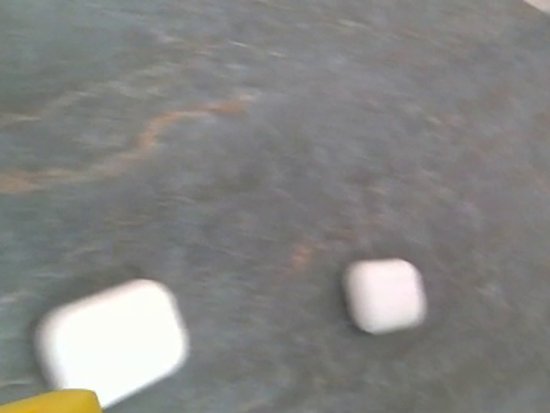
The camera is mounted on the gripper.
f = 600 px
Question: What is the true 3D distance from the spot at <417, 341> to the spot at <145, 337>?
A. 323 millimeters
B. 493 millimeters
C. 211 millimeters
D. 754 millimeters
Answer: C

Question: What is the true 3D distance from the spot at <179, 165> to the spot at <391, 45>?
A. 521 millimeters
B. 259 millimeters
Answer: B

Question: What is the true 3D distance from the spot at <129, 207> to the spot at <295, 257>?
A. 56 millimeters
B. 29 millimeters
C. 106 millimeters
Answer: C

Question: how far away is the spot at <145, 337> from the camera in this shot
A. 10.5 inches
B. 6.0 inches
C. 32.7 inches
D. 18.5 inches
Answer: A

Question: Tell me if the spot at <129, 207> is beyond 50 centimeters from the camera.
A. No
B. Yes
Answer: A

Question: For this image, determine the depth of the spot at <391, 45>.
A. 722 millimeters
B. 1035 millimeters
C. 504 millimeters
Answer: C

